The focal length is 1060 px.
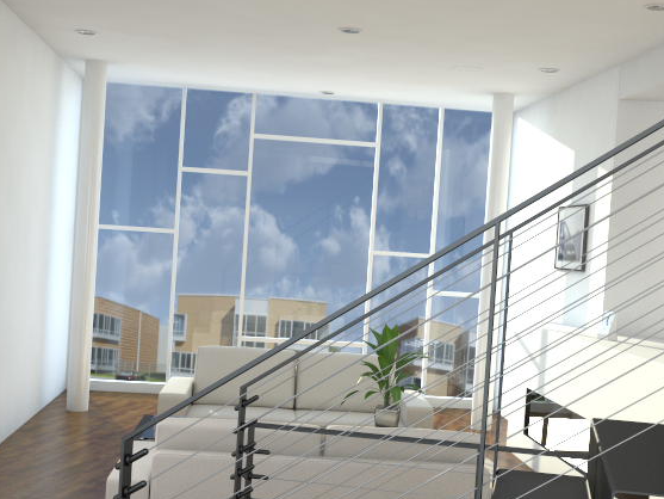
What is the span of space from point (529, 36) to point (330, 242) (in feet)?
10.8

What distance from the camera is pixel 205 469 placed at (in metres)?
3.92

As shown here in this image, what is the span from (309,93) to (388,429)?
4567mm

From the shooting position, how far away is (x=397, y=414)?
17.5 ft

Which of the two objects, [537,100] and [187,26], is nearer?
[187,26]

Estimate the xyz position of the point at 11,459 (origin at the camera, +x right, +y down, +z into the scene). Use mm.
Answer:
(-1722, 1125, 5678)

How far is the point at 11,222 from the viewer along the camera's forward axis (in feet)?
19.8

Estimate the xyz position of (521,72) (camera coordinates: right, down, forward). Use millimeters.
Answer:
(1183, -1103, 6606)

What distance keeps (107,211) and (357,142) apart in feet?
6.68

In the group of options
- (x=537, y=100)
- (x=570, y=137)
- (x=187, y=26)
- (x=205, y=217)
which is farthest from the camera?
(x=205, y=217)

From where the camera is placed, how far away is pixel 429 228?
8532mm

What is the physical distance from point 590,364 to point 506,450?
249 centimetres

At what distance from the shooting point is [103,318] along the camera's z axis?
832cm

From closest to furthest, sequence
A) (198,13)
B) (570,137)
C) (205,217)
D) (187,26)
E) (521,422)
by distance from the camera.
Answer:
1. (198,13)
2. (187,26)
3. (521,422)
4. (570,137)
5. (205,217)

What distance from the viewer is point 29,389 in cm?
682

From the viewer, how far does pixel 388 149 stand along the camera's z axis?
8498 millimetres

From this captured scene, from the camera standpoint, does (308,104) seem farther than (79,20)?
Yes

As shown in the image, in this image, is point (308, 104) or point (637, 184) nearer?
point (637, 184)

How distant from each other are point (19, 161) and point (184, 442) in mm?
2793

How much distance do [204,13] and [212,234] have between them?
3097mm

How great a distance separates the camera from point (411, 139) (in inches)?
335

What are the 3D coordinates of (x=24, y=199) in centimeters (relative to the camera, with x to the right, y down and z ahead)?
(-184, -29, 636)

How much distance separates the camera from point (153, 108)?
27.3 feet
